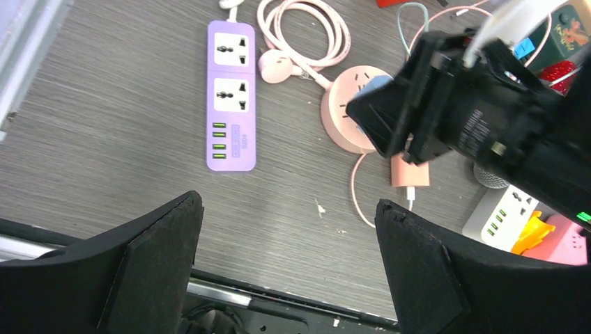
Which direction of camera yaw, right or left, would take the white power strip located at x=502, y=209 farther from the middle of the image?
left
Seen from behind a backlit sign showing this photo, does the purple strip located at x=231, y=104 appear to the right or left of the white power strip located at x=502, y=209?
right
